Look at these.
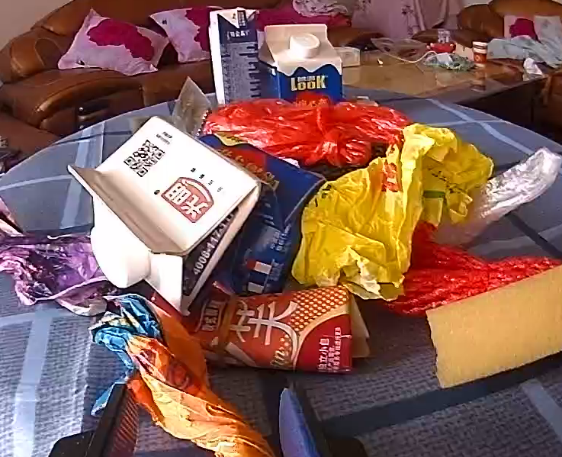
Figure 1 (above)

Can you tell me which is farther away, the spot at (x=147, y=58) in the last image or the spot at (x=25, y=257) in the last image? Farther: the spot at (x=147, y=58) in the last image
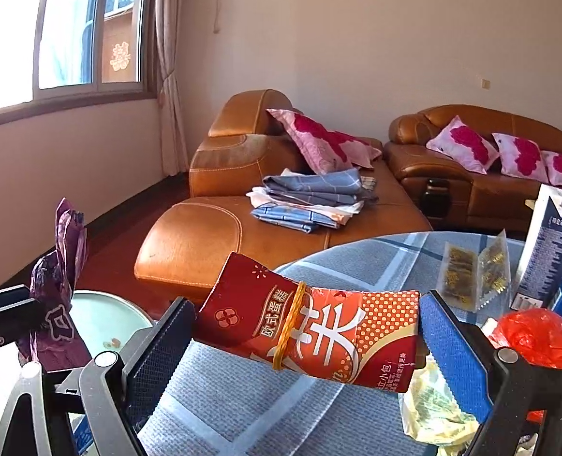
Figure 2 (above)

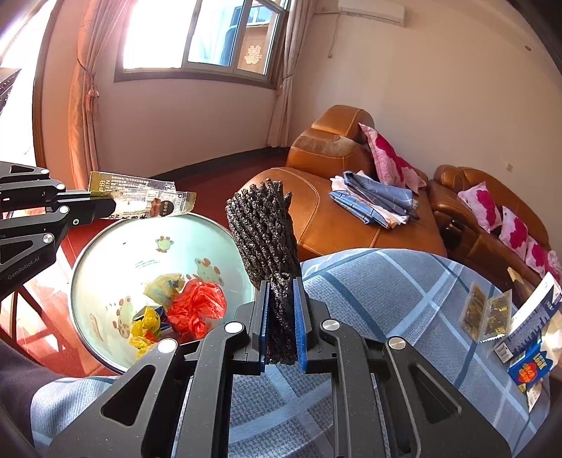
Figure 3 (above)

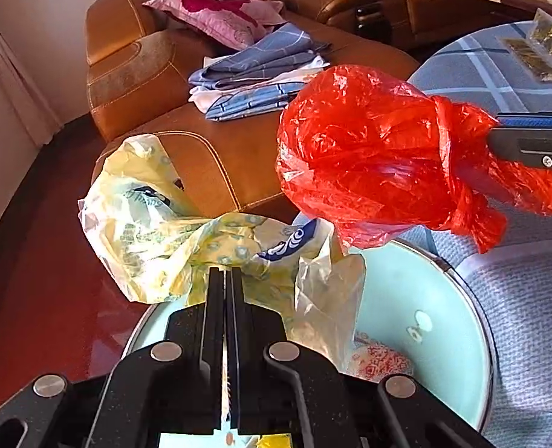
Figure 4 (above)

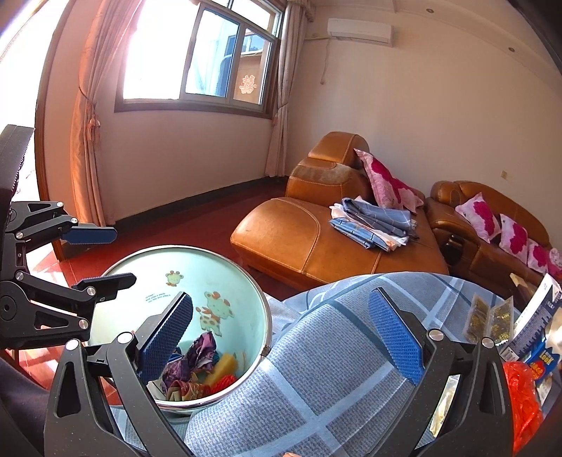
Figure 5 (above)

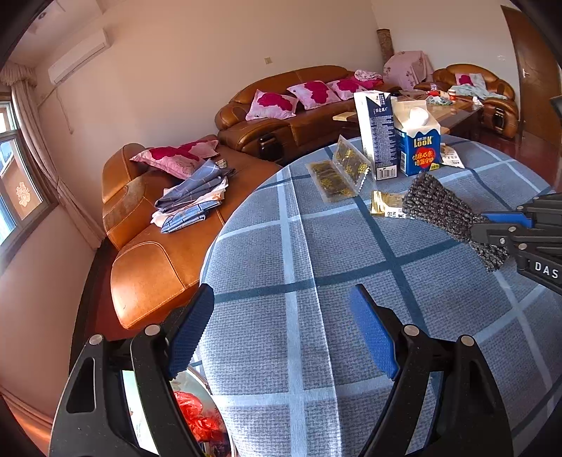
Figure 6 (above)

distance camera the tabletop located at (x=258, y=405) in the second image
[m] Close to 0.17 meters.
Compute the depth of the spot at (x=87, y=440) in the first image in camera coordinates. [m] The spot at (x=87, y=440) in the first image sits about 0.08 meters away.
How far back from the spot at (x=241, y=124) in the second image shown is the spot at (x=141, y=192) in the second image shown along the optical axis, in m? 0.86 meters more distance.
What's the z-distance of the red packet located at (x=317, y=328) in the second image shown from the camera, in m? Roughly 0.11 meters from the viewpoint.
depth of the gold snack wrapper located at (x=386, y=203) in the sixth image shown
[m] The camera is 0.23 meters from the gold snack wrapper located at (x=386, y=203) in the sixth image shown.
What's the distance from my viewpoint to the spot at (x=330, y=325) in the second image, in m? I'd estimate 0.11 meters.
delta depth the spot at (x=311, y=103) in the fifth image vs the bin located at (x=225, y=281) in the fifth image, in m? About 2.08 meters further away.
